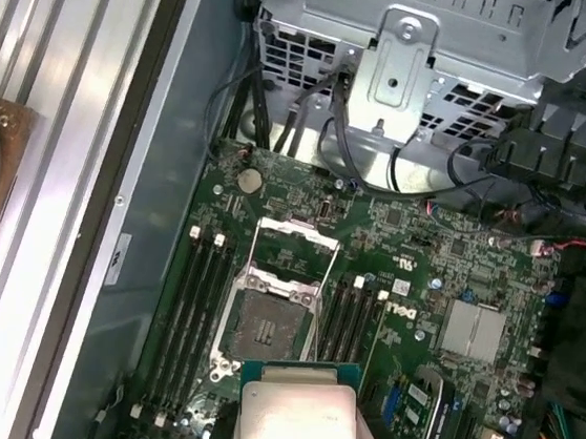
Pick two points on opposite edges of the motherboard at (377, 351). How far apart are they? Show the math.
Actual span: about 31.0 cm
Endpoints: (164, 288), (531, 397)
Span in the image = sqrt((531 - 164)^2 + (397 - 288)^2) = 383 px
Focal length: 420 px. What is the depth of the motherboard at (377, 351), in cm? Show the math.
Depth = focal length * actual span / span in the image = 420 * 31.0 / 383 = 34.0 cm
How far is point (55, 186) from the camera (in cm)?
36.7
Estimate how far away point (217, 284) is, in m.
0.341
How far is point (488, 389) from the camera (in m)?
0.336
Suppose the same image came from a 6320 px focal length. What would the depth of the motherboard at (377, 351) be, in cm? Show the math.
Depth = focal length * actual span / span in the image = 6320 * 31.0 / 383 = 511.5 cm
